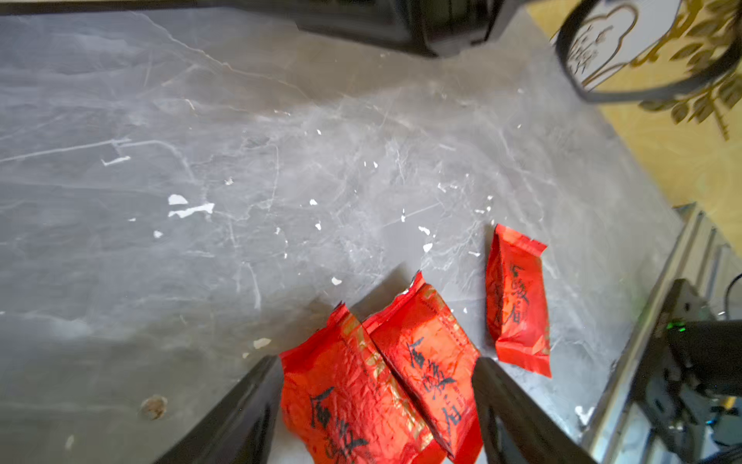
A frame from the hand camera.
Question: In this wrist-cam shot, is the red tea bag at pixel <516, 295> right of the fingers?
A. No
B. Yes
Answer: B. Yes

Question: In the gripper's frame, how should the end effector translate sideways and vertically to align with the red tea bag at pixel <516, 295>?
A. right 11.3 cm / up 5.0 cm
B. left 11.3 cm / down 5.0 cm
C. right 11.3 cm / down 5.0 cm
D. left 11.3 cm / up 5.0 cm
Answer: C. right 11.3 cm / down 5.0 cm

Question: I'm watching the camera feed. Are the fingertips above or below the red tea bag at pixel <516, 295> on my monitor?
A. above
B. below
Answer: B. below

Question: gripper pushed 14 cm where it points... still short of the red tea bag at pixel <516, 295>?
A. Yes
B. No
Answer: B. No

